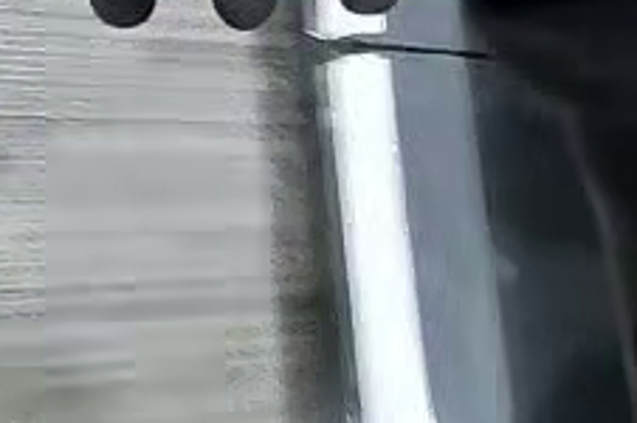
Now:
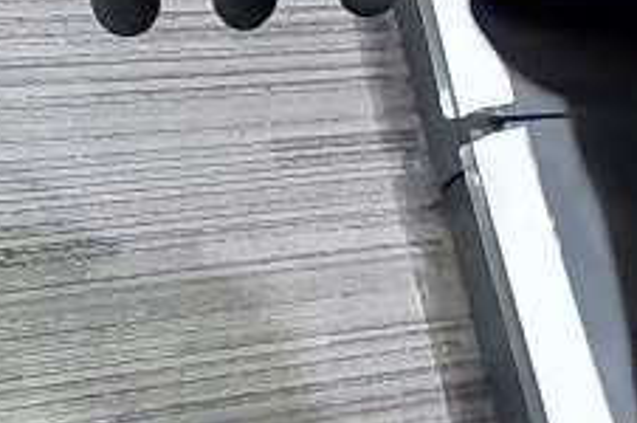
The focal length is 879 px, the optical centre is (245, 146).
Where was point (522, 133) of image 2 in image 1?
[385, 62]
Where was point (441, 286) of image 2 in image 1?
[287, 203]
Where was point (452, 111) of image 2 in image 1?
[319, 33]
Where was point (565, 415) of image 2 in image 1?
[380, 336]
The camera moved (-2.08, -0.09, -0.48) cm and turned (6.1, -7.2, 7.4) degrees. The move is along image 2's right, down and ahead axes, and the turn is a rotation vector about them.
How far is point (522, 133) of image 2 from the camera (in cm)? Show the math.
Match in image 1: (385, 62)
Lens distortion: small
Corrected for the turn = (385, 62) rotated by (-6.1, 7.2, -7.4) degrees = (494, 130)
Parallax in x = 494 - 522 = -28 px
Pixels from centre = 494 - 245 = 249 px
Depth = (focal length · move right - pixels from centre · move ahead) / parallax = (879 · (-2.08) - 249 · (-0.48)) / (-28) = (-1828.32 - (-119.52)) / (-28) = -1708.8 / (-28) = 61.0 cm
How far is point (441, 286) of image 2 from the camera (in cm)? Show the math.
Match in image 1: (287, 203)
Lens distortion: small
Corrected for the turn = (287, 203) rotated by (-6.1, 7.2, -7.4) degrees = (413, 286)
Parallax in x = 413 - 441 = -28 px
Pixels from centre = 413 - 245 = 168 px
Depth = (focal length · move right - pixels from centre · move ahead) / parallax = (879 · (-2.08) - 168 · (-0.48)) / (-28) = (-1828.32 - (-80.64)) / (-28) = -1747.68 / (-28) = 62.4 cm
